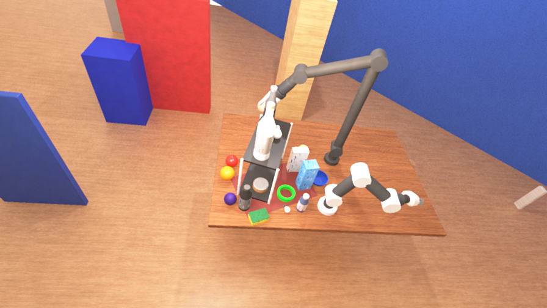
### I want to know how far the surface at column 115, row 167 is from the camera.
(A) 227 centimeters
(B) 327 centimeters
A

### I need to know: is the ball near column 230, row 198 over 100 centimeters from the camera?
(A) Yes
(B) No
A

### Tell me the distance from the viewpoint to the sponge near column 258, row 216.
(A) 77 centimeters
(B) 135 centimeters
B

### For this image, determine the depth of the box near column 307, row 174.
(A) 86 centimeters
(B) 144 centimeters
B

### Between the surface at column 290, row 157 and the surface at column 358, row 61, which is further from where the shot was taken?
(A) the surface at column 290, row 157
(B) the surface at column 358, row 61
A

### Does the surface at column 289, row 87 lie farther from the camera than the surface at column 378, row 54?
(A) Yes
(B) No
A

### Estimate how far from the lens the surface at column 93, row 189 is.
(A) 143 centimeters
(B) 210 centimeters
B

